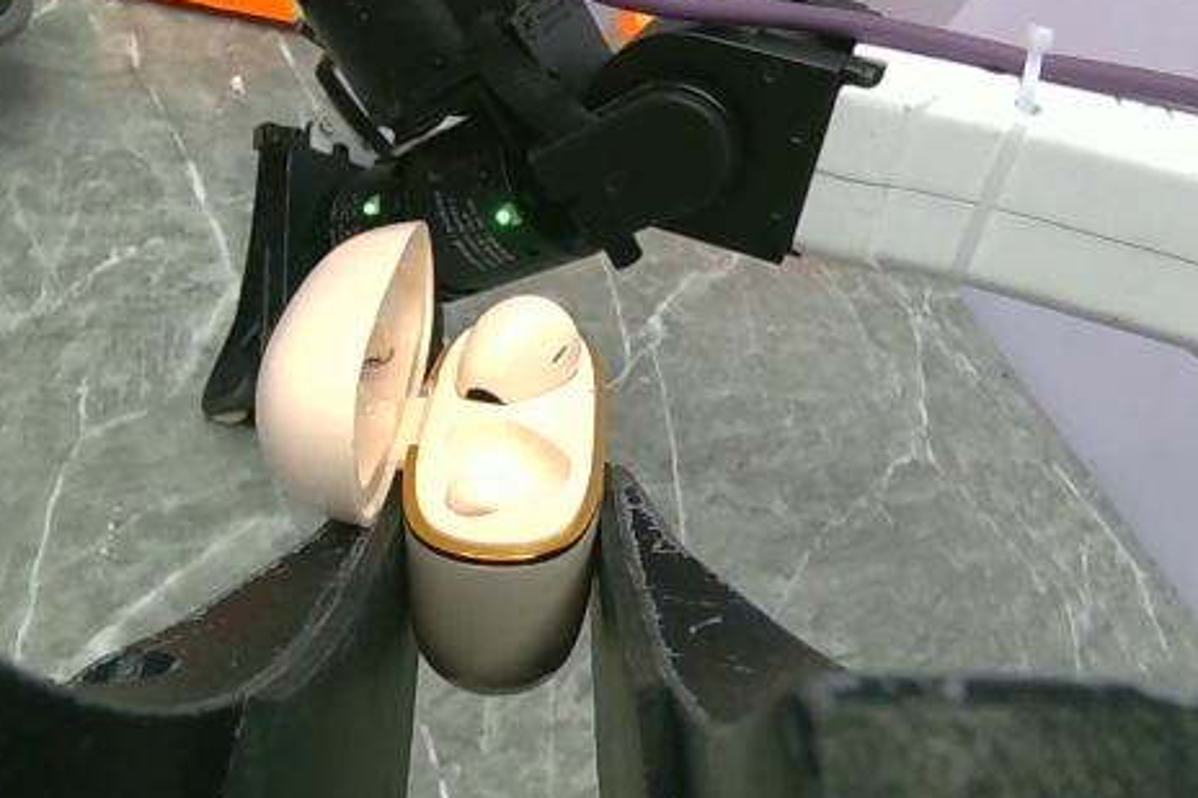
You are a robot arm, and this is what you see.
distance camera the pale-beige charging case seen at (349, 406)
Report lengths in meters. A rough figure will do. The camera is 0.11 meters from the pale-beige charging case seen at (349, 406).
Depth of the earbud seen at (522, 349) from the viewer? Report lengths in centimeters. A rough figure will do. About 13 centimeters from the camera.
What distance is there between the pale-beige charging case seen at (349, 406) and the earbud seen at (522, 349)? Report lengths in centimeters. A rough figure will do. Roughly 3 centimeters in a straight line.
